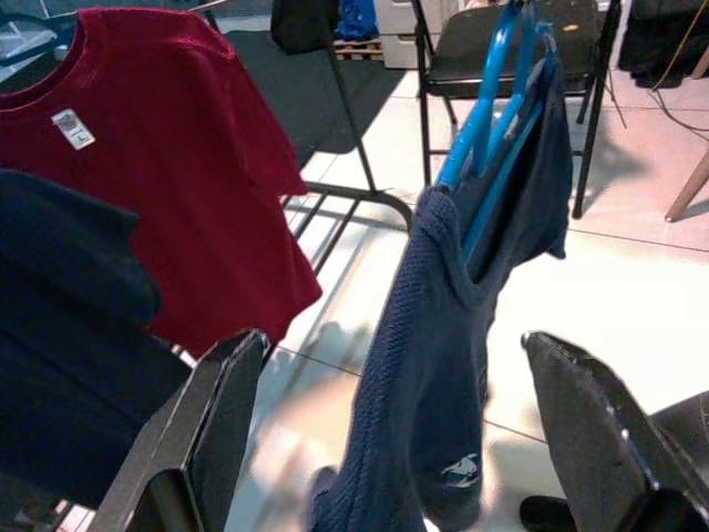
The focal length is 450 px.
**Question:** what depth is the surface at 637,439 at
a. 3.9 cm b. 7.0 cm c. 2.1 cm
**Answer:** b

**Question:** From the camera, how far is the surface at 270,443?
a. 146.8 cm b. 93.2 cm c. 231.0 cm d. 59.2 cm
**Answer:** b

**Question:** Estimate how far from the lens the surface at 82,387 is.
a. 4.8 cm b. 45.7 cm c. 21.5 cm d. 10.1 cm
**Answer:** b

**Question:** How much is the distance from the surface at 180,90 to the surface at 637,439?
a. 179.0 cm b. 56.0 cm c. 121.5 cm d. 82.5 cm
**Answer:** b

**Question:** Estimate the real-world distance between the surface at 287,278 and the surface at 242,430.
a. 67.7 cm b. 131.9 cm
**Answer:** a

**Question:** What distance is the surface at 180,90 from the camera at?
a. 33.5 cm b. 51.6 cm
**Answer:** b

